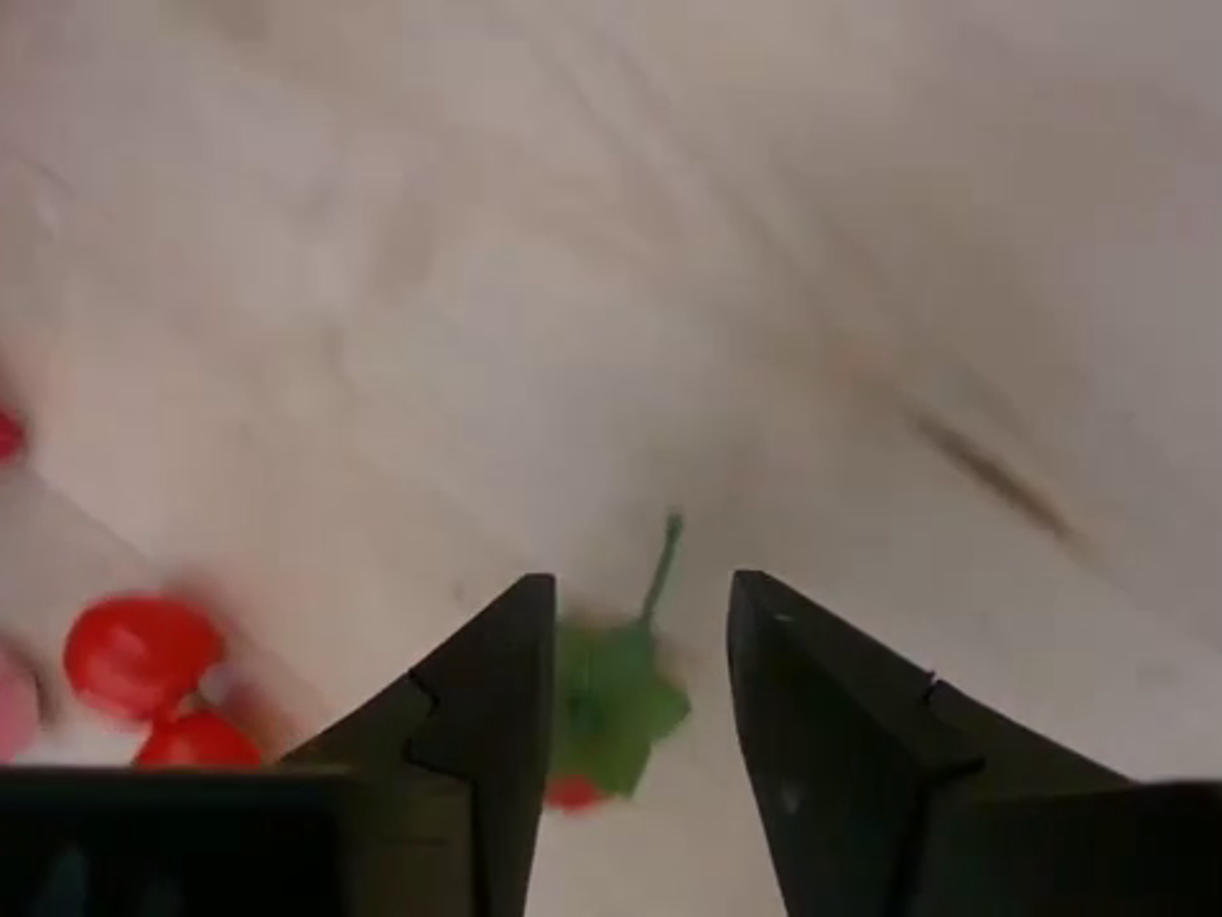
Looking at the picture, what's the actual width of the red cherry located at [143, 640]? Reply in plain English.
Roughly 2.3 cm.
